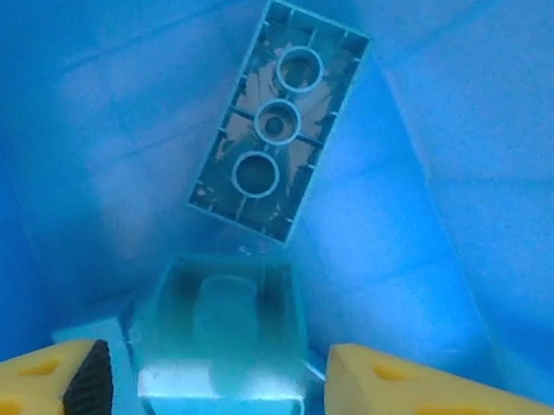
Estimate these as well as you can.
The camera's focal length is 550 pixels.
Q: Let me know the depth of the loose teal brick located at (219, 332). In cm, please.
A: 12.0 cm
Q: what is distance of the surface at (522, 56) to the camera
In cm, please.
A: 10.7 cm
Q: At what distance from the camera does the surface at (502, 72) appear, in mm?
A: 115 mm
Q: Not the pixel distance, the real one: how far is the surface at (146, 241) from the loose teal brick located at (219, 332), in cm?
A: 6.5 cm
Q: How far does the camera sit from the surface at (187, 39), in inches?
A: 6.7 in
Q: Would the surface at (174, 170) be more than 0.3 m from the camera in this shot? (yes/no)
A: no
